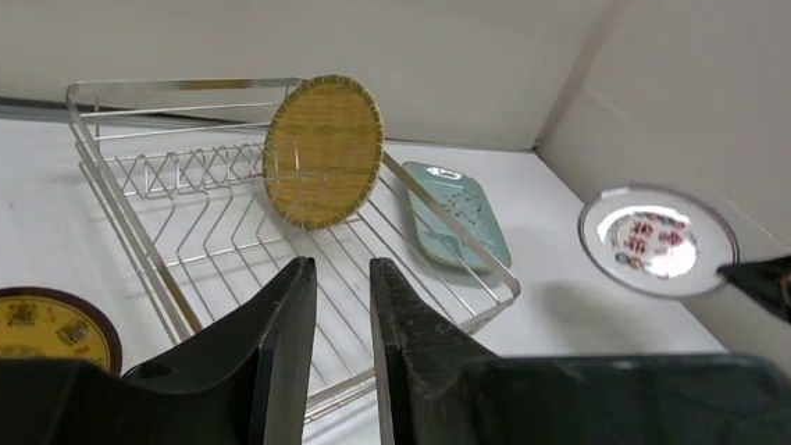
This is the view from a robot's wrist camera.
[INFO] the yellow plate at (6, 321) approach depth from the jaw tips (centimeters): 12.1
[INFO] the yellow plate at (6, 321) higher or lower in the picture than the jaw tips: lower
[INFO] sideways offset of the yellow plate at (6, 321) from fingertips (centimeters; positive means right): -28.0
